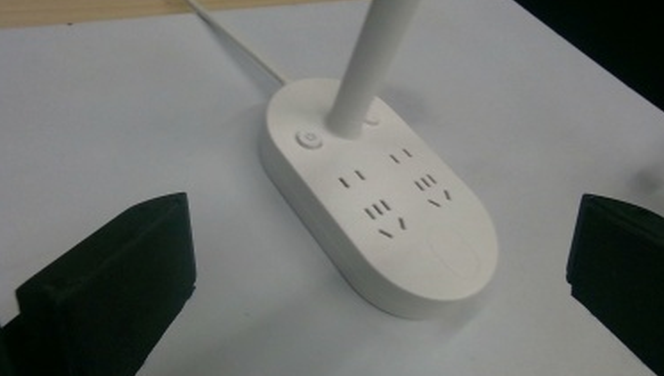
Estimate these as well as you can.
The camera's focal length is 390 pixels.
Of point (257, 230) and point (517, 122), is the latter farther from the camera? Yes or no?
Yes
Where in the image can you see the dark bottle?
Not in this picture
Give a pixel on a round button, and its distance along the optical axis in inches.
(310, 138), 9.2 in
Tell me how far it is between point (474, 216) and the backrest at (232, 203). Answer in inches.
No backrest in view
